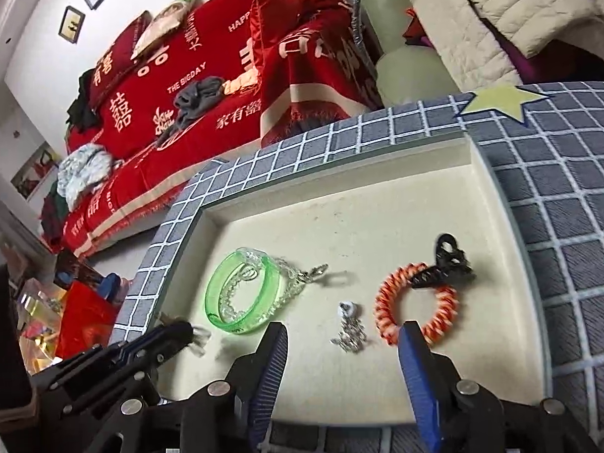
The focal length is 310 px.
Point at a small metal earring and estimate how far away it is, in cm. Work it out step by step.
Pixel: (350, 339)
Opposite edges: (346, 351), (356, 305)
Size in pixels = sqrt((356 - 346)^2 + (351 - 305)^2) = 47 px
True size: about 3.1 cm
Depth = focal length * true size / size in pixels = 310 * 3.1 / 47 = 20.4 cm
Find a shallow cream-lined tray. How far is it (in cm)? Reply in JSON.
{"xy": [369, 216], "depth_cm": 25.1}
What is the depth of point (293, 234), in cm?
27.4
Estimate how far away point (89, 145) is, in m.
1.569
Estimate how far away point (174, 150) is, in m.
1.069
